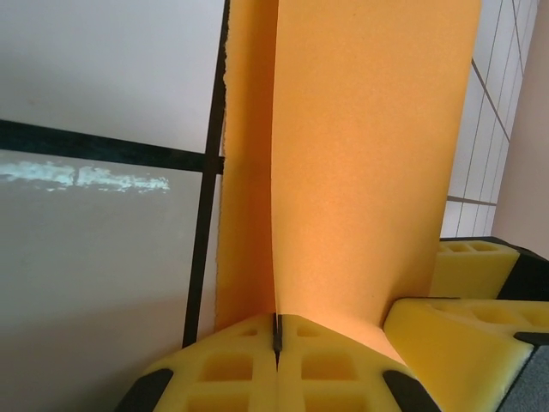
Along the viewing direction, how far away is the surface at (431, 378)? Tell me briefly.
=> From the lens, the surface at (431, 378) is about 10.4 centimetres away.
If I'm looking through this camera, how far away is the surface at (225, 33)? Tell me briefly.
=> The distance between the lens and the surface at (225, 33) is 7.1 centimetres.
Roughly how much farther back than the surface at (187, 23) is the surface at (316, 125)? Tell me briefly.
=> The extra depth of the surface at (316, 125) over the surface at (187, 23) is 2.8 centimetres.
